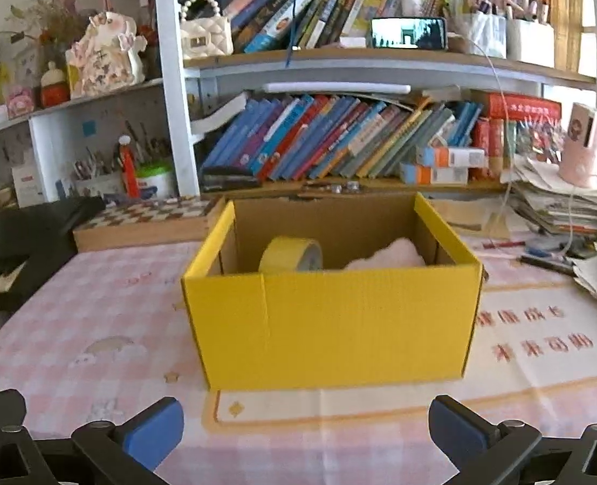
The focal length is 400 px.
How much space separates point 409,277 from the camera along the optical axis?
0.29 m

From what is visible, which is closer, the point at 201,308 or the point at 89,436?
the point at 89,436

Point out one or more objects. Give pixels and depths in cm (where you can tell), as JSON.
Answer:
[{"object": "yellow tape roll", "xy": [291, 256], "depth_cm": 42.4}, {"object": "pink plush", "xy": [387, 258]}]

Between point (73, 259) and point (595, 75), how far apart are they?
1211 mm

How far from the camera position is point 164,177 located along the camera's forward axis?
88.4 centimetres

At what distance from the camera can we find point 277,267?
42.0 cm

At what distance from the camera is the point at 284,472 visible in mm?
286

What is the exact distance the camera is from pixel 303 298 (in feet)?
0.99

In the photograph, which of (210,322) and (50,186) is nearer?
(210,322)

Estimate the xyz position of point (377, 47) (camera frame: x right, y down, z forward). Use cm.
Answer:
(15.5, -40.1, 74.0)

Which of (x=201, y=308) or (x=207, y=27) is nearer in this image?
(x=201, y=308)

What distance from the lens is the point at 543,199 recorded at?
638mm

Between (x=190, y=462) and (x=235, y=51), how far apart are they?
0.75m

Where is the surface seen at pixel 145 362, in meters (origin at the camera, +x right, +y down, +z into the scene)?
(-0.161, 0.121, 0.387)

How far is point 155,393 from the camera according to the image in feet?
1.13

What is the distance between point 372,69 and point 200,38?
15.05 inches

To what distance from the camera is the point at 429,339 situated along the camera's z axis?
1.036 ft

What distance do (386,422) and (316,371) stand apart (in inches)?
2.89
